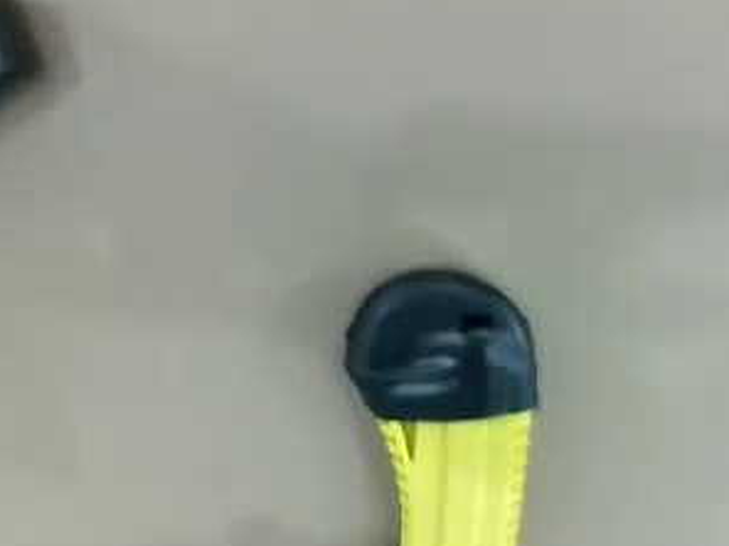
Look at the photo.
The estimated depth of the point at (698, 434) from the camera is nineteen centimetres.
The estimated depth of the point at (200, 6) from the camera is seventeen centimetres.
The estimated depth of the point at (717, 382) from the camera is nineteen centimetres.
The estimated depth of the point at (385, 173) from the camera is eighteen centimetres.
